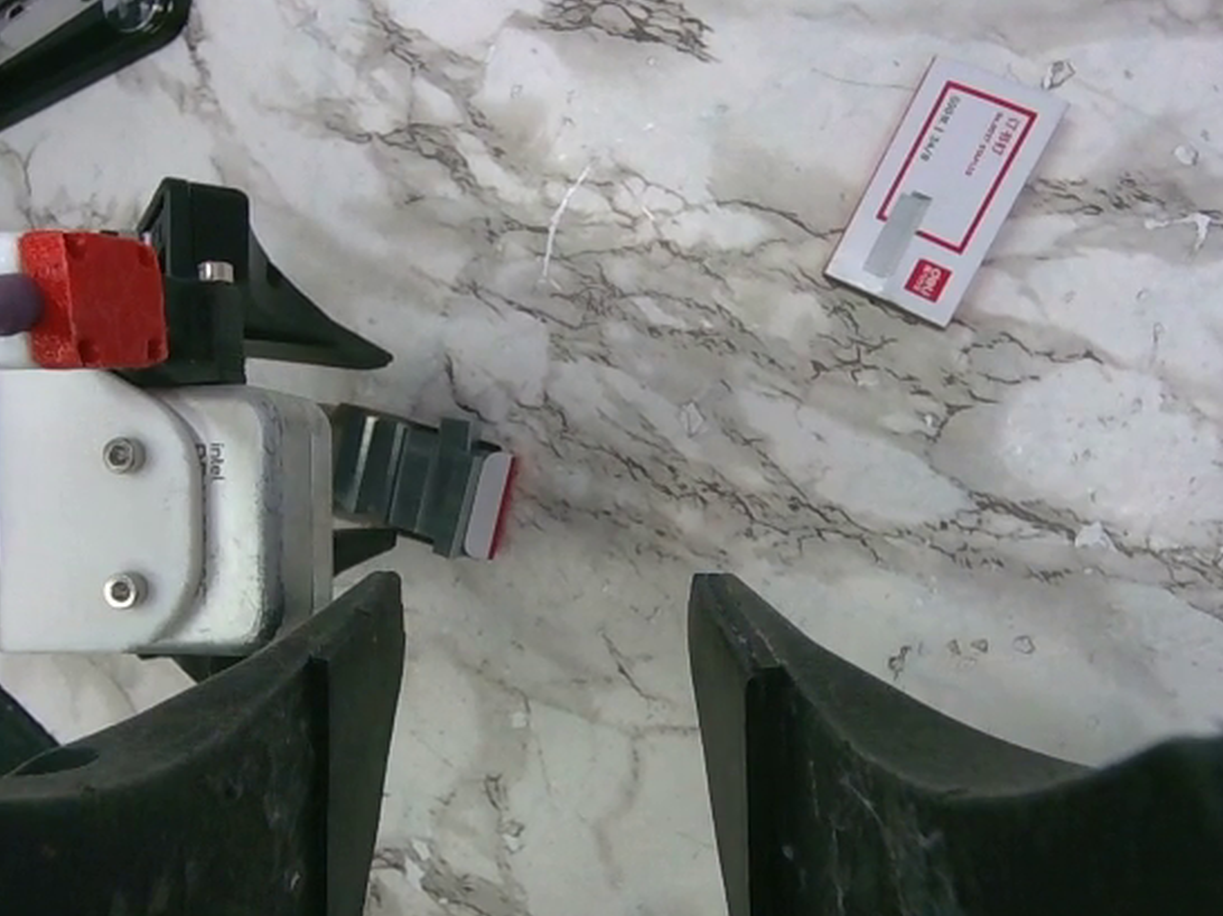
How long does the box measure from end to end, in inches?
Roughly 2.7 inches at its longest.

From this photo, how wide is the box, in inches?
Looks like 1.5 inches.

